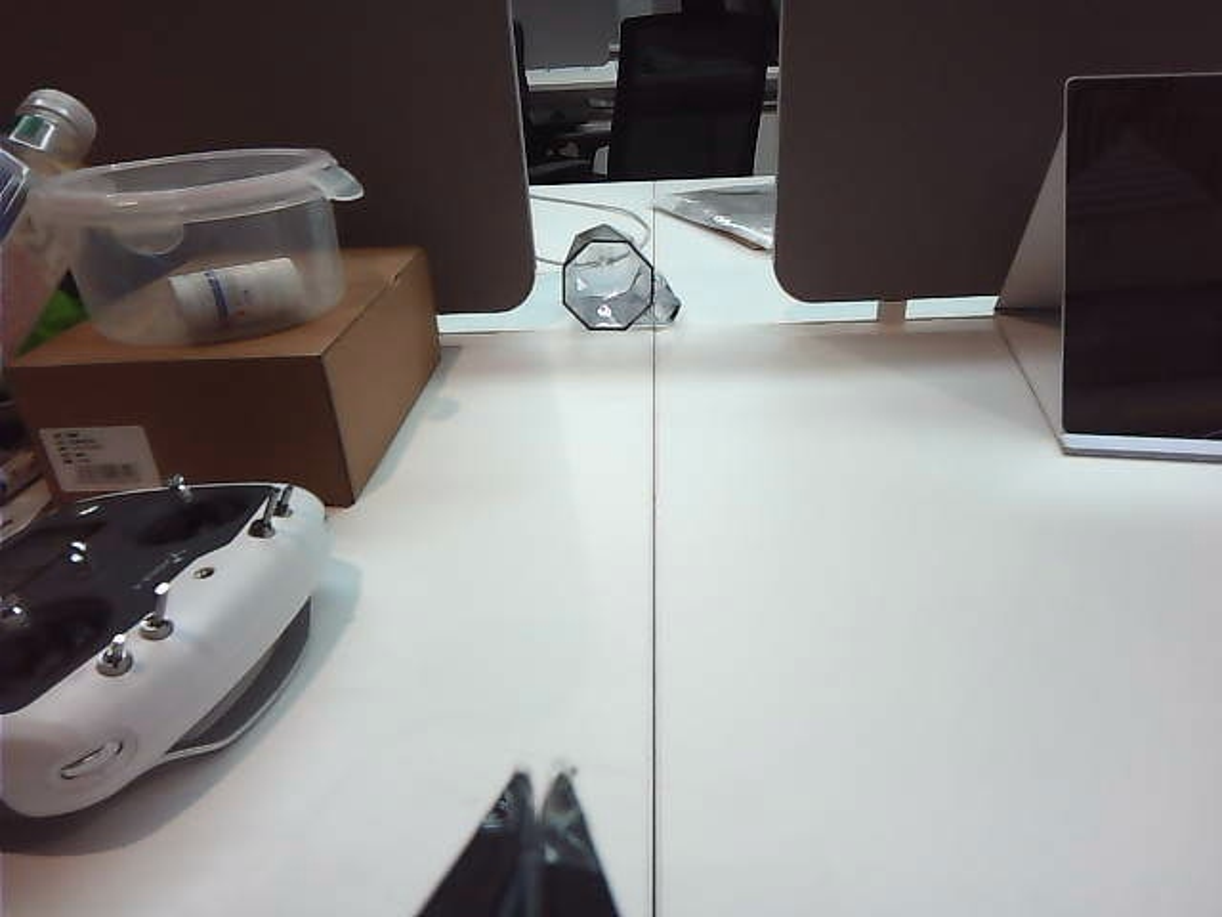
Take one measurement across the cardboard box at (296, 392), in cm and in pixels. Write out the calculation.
Real span ≈ 26.6 cm
Edge pixels: (50, 461), (438, 353)
Apparent span = sqrt((438 - 50)^2 + (461 - 353)^2) = 403 px
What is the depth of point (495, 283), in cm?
68.8
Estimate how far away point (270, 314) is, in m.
0.47
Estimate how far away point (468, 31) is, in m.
0.60
